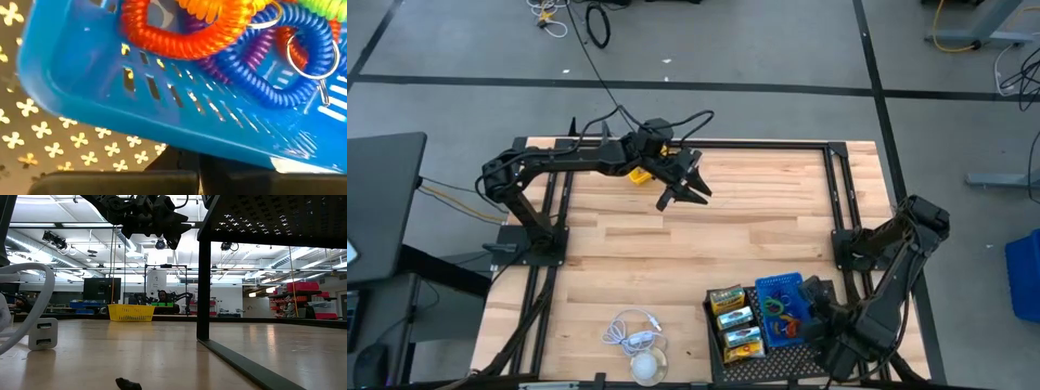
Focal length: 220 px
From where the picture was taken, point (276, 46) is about 12.6 cm away.
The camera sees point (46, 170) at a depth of 10.8 cm.
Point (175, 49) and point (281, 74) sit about 7.6 cm from each other.
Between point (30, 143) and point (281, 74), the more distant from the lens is point (281, 74).
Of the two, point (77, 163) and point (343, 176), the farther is point (77, 163).
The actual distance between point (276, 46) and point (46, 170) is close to 14.0 cm.
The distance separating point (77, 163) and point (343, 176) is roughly 10.9 cm.
